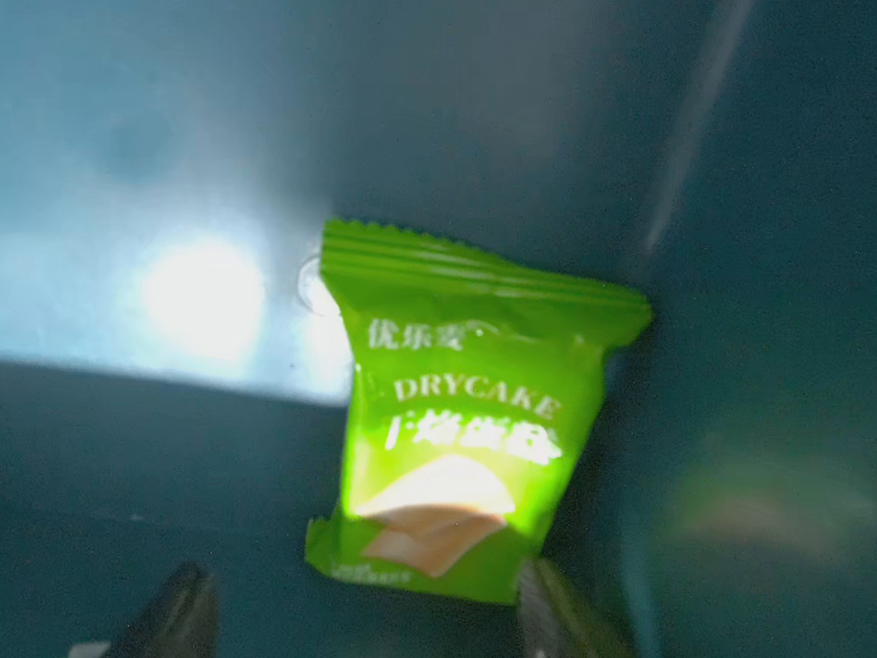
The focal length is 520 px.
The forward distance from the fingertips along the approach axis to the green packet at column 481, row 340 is 15 millimetres.
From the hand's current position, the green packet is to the right.
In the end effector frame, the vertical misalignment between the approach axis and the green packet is 36 millimetres up.
